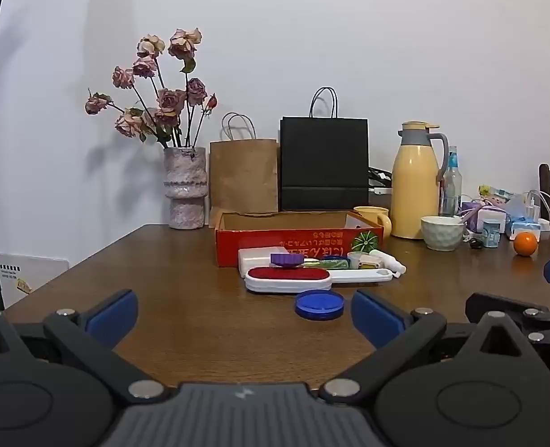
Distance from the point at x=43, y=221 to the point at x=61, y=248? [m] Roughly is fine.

0.13 metres

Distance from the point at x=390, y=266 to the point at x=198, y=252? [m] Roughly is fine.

0.40 metres

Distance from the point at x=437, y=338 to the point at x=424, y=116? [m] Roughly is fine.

1.12 metres

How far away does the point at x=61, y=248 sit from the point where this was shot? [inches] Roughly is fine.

42 inches

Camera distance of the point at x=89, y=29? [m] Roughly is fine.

0.92 metres

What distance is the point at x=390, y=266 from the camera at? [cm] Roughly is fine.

58 centimetres

